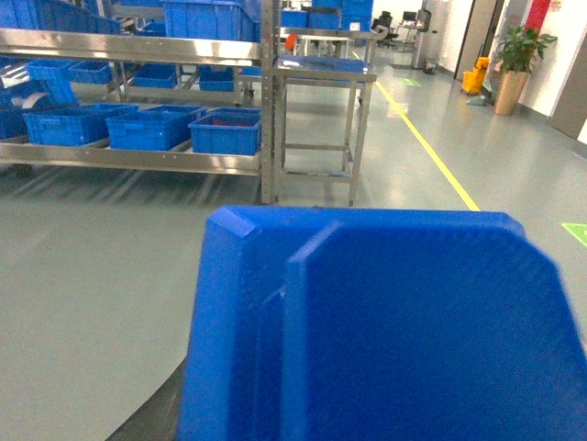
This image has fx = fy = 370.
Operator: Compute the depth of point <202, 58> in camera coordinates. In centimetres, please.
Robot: 169.6 cm
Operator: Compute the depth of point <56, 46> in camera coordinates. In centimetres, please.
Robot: 167.9 cm
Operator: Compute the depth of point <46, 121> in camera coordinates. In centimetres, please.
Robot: 197.8 cm
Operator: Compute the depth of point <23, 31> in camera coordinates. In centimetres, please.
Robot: 165.5 cm
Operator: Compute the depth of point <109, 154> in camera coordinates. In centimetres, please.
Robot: 195.6 cm
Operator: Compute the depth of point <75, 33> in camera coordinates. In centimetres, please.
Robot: 165.4 cm
